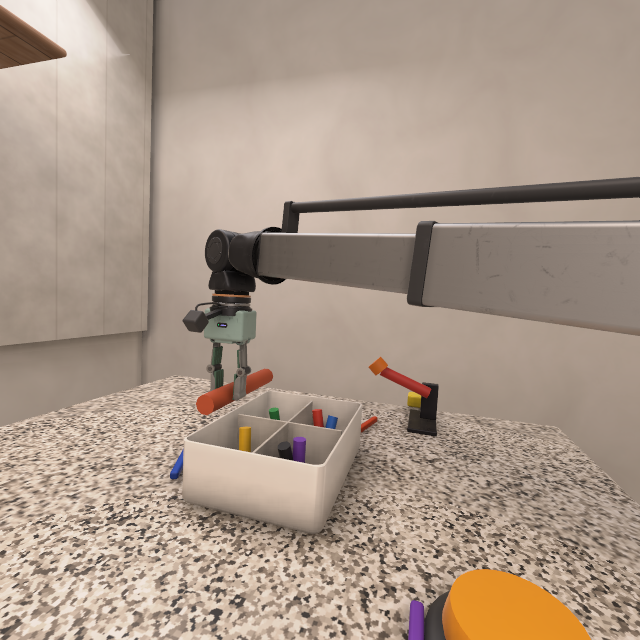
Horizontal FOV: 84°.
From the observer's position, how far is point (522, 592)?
0.807 feet

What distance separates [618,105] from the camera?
1272 millimetres

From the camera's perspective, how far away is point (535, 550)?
0.34 m

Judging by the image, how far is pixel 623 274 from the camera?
0.24 metres

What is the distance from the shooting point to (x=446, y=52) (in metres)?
1.42

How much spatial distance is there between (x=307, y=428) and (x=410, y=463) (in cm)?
16.7

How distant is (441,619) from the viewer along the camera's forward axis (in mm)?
248

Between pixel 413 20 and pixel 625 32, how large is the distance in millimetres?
755

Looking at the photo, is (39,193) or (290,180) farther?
(290,180)

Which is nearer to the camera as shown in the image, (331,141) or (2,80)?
(2,80)

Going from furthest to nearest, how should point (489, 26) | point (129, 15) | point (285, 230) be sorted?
point (129, 15), point (489, 26), point (285, 230)

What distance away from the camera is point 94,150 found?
150.6 centimetres

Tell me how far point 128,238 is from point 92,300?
354 millimetres

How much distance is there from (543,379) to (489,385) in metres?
0.20

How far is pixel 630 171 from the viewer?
50.08 inches

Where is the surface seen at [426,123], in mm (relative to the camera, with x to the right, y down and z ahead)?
(438, -808, 1458)

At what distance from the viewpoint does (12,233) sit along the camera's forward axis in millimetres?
1232

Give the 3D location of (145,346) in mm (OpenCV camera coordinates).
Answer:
(-946, 144, 1922)

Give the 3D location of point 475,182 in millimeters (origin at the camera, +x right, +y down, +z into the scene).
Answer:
(622, -550, 1418)

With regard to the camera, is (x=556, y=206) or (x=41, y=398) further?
(x=41, y=398)

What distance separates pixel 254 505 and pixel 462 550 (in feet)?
0.67

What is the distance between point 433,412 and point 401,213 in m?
1.05

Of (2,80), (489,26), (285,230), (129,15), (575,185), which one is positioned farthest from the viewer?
(129,15)
